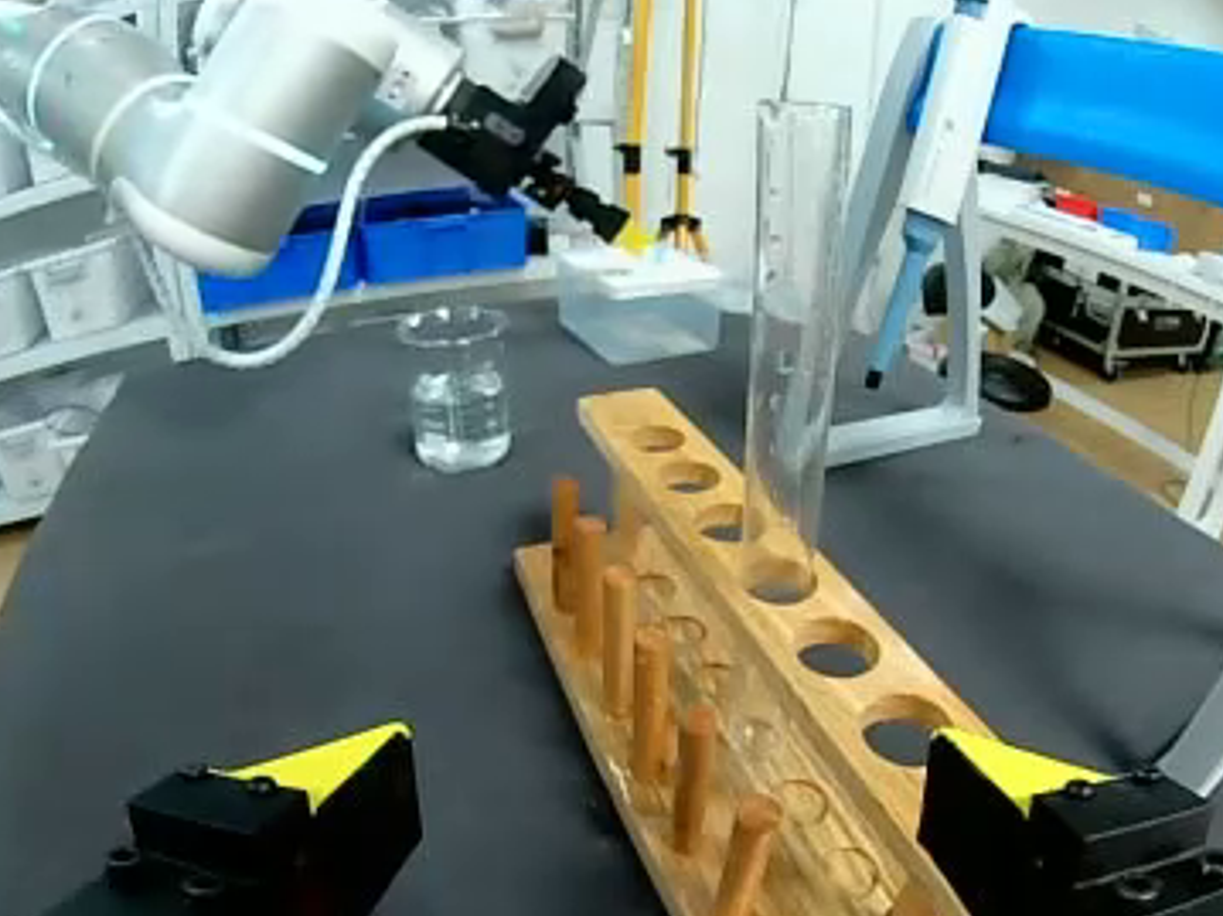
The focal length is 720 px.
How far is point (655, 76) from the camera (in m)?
2.14
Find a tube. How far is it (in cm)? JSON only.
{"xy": [802, 260], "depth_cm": 14.9}
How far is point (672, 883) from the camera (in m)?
0.18
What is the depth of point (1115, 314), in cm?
265.2
